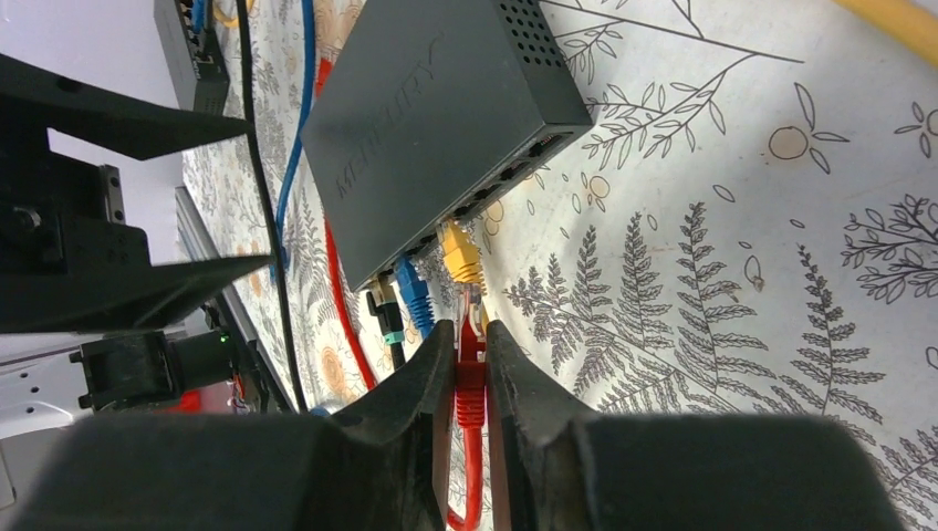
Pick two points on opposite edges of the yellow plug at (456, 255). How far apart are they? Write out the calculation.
True size ≈ 1.6 cm
Endpoints: (442, 258), (478, 251)
Size in pixels = √((478 - 442)² + (258 - 251)²) = 37 px
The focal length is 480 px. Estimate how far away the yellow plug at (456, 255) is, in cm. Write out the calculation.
Depth = focal length · true size / size in pixels = 480 · 1.6 / 37 = 20.8 cm
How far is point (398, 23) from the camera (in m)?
0.187
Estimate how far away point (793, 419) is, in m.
0.034
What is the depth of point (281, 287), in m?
0.378
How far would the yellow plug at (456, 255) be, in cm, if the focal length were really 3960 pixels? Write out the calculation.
Depth = focal length · true size / size in pixels = 3960 · 1.6 / 37 = 171.2 cm
